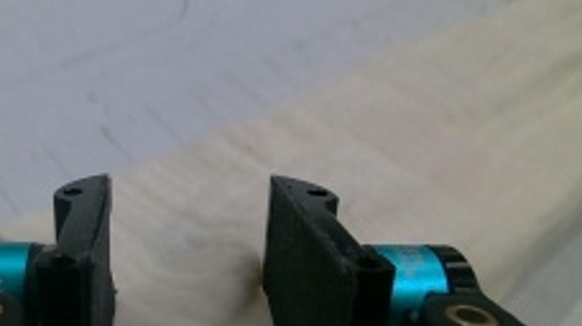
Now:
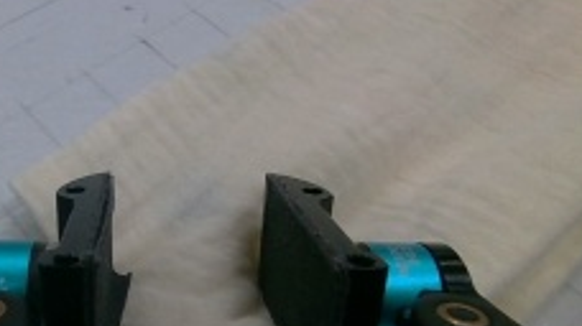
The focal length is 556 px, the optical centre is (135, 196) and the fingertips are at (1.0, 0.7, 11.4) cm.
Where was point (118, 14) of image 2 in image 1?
[83, 101]
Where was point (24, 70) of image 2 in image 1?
out of view
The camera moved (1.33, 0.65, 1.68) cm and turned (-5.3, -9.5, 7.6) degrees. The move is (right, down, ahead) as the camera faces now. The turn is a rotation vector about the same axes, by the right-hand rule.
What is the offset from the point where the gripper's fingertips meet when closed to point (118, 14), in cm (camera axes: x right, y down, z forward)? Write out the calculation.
Same point in image 1: (83, 101)
Lens distortion: small
With the camera's turn undone = (83, 101) rotated by (5.3, 9.5, -7.6) degrees = (159, 49)
Shift in x = 159 − 118 = 41 px
Pixels from centre = 159 − 135 = 24 px
Depth = (focal length × move right − pixels from centre × move ahead) / shift = (556 × 1.33 − 24 × 1.68) / 41 = (739.48 − 40.32) / 41 = 699.16 / 41 = 17.1 cm
Right of the camera = (x − centre x) × depth / focal length = (118 − 135) × 17.1 / 556 = -0.5 cm
Down from the camera = (y − centre y) × depth / focal length = (14 − 196) × 17.1 / 556 = -5.6 cm
From the fingertips = (right, down, depth) − fingertips = (-0.5, -5.6, 17.1) − (1.0, 0.7, 11.4) = (-1.5, -6.3, 5.7) cm
If I closed now, would that point be between the fingertips? no
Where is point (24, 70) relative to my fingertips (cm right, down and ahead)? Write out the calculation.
Same point in image 1: out of view, so can't triangulate
Estimated depth ≈ 15.6 cm
Right of the camera = (x − centre x) × depth / focal length = (24 − 135) × 15.6 / 556 = -3.1 cm
Down from the camera = (y − centre y) × depth / focal length = (70 − 196) × 15.6 / 556 = -3.5 cm
From the fingertips = (right, down, depth) − fingertips = (-3.1, -3.5, 15.6) − (1.0, 0.7, 11.4) = (-4.1, -4.2, 4.2) cm
If I closed now, would that point be between the fingertips? no
